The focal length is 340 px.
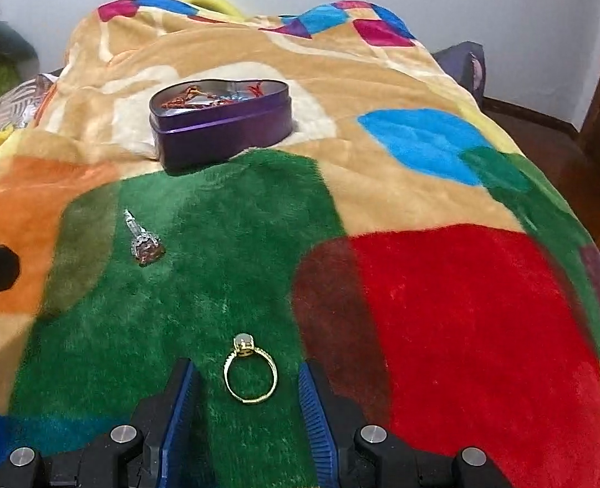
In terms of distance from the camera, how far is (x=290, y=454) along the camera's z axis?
0.095 meters

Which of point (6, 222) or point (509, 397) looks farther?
point (6, 222)

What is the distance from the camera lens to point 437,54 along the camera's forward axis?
4.119ft

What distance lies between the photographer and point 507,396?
10.6 cm

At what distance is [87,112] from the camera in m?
0.270

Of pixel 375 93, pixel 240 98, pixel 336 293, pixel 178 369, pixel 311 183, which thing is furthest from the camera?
pixel 375 93

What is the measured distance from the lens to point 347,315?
13.0 cm

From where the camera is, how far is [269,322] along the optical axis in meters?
0.128

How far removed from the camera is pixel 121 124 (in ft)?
0.838

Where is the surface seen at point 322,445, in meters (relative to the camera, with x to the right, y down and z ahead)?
(0.008, 0.052, 0.078)

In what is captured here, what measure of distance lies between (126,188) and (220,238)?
84 millimetres

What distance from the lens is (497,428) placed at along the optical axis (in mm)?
99

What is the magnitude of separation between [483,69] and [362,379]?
149.2 cm

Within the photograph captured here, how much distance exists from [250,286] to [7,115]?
118.5cm

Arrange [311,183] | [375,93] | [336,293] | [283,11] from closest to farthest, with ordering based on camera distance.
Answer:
[336,293]
[311,183]
[375,93]
[283,11]

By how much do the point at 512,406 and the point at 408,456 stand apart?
0.227 feet

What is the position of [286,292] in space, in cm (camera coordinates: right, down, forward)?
(-0.5, 2.0, 13.7)

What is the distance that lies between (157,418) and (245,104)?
0.176 meters

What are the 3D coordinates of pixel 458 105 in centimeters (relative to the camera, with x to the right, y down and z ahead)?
(14.7, -12.7, 27.0)

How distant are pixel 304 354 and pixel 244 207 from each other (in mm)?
82

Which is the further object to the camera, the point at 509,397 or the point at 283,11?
the point at 283,11

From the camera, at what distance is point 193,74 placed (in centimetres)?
30.6

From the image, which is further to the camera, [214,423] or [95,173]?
[95,173]
